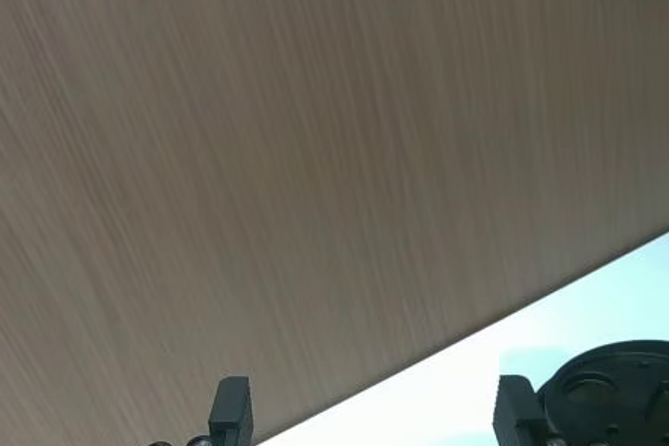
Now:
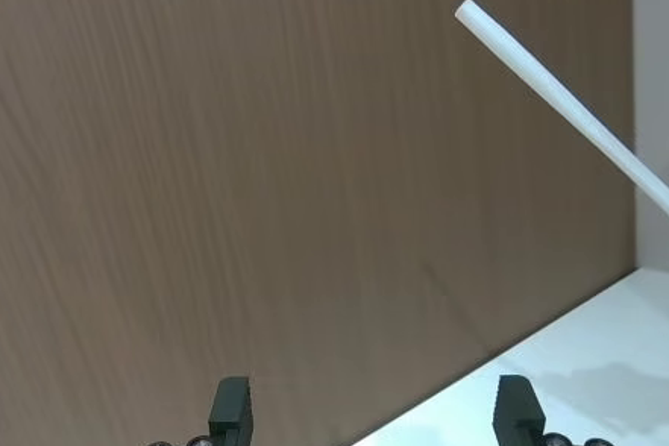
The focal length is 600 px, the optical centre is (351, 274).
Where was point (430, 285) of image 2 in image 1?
[612, 128]
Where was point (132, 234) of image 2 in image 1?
[271, 45]
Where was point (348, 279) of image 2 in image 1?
[515, 114]
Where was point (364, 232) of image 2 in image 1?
[537, 56]
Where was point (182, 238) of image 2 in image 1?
[326, 53]
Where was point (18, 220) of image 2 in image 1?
[148, 24]
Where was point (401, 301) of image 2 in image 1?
[577, 145]
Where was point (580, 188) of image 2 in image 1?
out of view
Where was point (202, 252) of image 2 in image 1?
[349, 71]
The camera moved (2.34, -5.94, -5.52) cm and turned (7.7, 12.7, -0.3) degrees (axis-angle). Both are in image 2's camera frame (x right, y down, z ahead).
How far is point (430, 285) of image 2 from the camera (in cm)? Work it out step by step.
Same point in image 1: (612, 128)
Lens distortion: small
Corrected for the turn = (612, 128) rotated by (-7.7, -12.7, 0.3) degrees = (462, 219)
Parallax in y = 219 - 285 = -66 px
Pixels from centre = 219 - 274 = -55 px
Depth = (focal length · move down - pixels from centre · move ahead) / parallax = (600 · (-5.94) - (-55) · (-5.52)) / (-66) = (-3564 - 303.6) / (-66) = -3867.6 / (-66) = 58.6 cm
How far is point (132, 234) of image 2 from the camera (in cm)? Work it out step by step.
Same point in image 1: (271, 45)
Lens distortion: small
Corrected for the turn = (271, 45) rotated by (-7.7, -12.7, 0.3) degrees = (137, 123)
Parallax in y = 123 - 234 = -111 px
Pixels from centre = 123 - 274 = -151 px
Depth = (focal length · move down - pixels from centre · move ahead) / parallax = (600 · (-5.94) - (-151) · (-5.52)) / (-111) = (-3564 - 833.52) / (-111) = -4397.52 / (-111) = 39.6 cm
